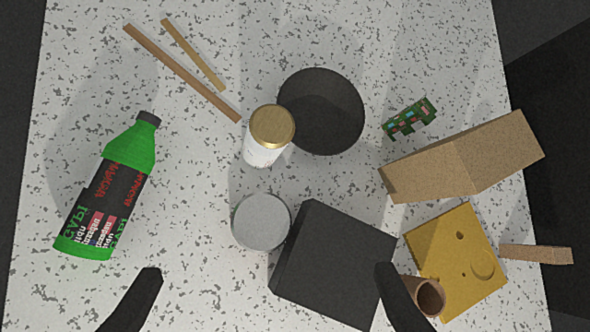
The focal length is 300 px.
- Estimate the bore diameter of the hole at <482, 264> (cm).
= 5
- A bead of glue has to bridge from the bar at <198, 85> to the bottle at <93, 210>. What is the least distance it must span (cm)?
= 7
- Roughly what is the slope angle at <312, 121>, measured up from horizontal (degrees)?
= 0
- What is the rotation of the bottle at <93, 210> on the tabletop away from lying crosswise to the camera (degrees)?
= 71
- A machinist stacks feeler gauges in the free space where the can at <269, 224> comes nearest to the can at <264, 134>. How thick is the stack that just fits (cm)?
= 4
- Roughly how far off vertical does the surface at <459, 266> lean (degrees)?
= 89
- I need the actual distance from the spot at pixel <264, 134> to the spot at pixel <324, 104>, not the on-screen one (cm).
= 20
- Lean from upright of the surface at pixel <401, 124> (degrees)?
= 0
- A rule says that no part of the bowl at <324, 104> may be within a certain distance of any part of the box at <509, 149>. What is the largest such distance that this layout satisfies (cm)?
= 6
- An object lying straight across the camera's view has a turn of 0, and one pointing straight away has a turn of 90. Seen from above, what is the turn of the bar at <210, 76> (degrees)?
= 48
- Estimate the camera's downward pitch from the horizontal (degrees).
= 73
